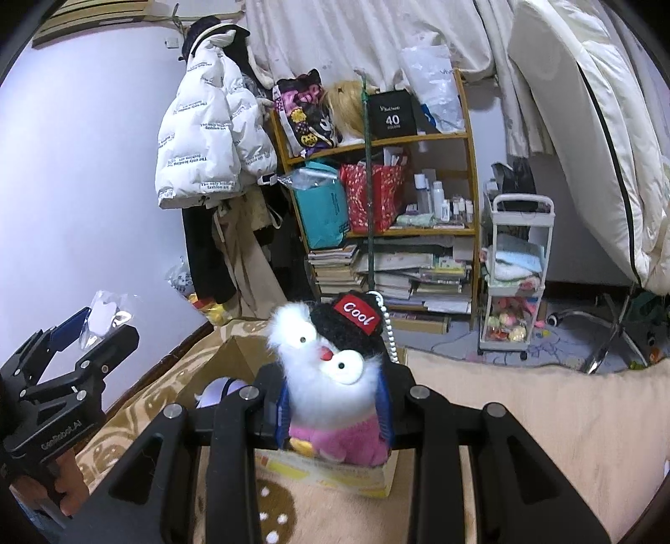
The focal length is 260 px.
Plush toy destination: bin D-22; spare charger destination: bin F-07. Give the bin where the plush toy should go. Bin D-22
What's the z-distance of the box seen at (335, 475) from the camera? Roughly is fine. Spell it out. eighteen centimetres
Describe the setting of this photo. A cluttered bedroom
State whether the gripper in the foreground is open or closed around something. Closed around a plush toy
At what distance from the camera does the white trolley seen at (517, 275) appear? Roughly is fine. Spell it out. sixty-three centimetres
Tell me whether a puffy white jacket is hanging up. Yes, a puffy white jacket is hanging by the wall.
